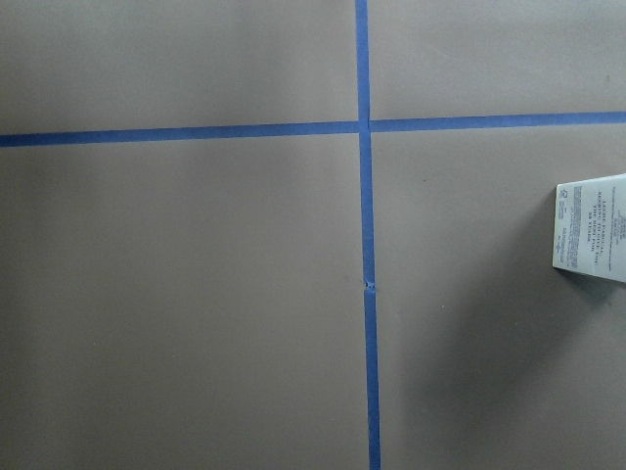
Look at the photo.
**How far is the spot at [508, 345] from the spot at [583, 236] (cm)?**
11.0 centimetres

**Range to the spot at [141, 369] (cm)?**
38.6 centimetres

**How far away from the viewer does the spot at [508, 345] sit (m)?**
0.389 metres

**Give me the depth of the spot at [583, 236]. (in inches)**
13.5 inches

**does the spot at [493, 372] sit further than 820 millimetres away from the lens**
No

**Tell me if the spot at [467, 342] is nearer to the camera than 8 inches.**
No

